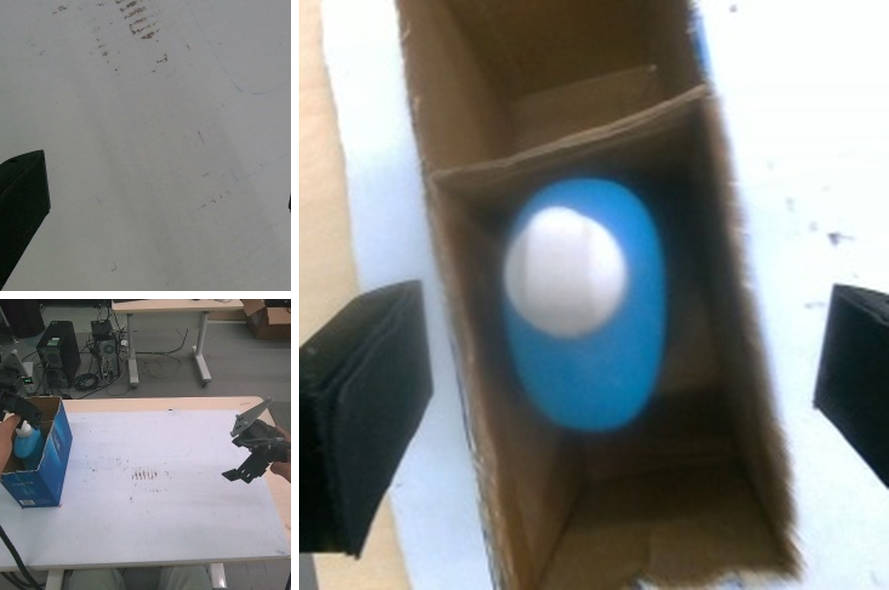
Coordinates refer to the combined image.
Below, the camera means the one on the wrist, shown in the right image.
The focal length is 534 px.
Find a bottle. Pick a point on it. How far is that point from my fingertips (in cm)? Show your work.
Where the fingertips would meet: pixel (621, 325), depth ≈ 11.2 cm
Bottle: pixel (585, 306), depth ≈ 13.8 cm
Forward = object depth - fingertip depth = 13.8 - 11.2 = 2.6 cm
Right of the fingertips ≈ -0.7 cm
Down from the fingertips ≈ -0.4 cm
Total distance = √(forward² + right² + down²) = √(2.6² + (-0.7)² + (-0.4)²) = 2.7 cm
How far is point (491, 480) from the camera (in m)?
0.176
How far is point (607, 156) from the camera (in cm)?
18.9
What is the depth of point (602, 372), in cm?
16.1
